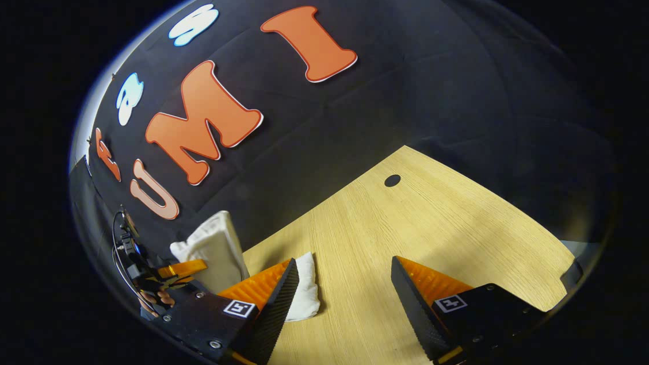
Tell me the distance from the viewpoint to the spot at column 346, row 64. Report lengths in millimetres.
about 384 millimetres
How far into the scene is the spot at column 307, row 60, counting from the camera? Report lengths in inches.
about 14.3 inches
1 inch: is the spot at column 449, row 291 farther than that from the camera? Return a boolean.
true
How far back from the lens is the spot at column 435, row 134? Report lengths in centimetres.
about 52.1 centimetres
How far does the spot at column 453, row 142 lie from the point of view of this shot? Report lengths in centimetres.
about 50.3 centimetres
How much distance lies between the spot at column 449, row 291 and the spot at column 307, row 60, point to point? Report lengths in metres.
about 0.528 metres
